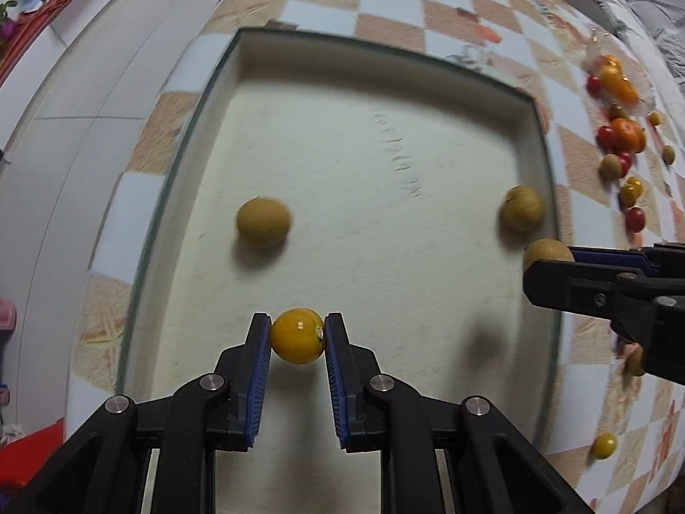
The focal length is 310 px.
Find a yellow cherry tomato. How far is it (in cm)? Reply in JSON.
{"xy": [296, 334], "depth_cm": 11.0}
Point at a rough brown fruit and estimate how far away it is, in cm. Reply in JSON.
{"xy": [262, 219], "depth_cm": 14.1}
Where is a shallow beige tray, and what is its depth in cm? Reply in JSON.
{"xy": [392, 155], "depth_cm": 17.4}
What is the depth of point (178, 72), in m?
0.197
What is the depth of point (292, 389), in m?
0.142
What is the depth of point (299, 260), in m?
0.158
